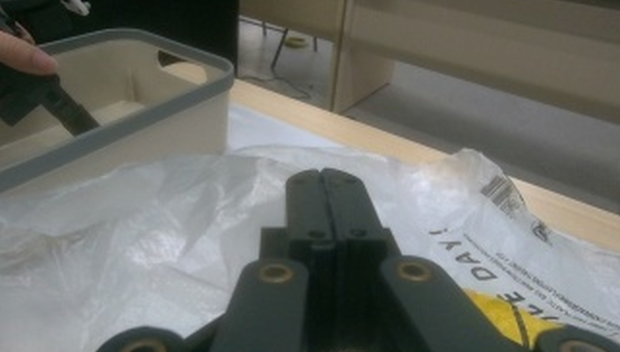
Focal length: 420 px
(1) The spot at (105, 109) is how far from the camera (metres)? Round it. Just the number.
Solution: 0.5
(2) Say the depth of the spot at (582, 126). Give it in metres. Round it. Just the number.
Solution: 2.1
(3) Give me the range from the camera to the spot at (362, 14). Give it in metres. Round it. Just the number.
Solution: 1.7
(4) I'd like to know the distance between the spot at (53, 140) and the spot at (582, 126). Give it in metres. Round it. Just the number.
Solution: 2.3
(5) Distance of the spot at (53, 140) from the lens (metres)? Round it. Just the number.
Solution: 0.4
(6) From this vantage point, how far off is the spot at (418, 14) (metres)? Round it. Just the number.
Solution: 1.5
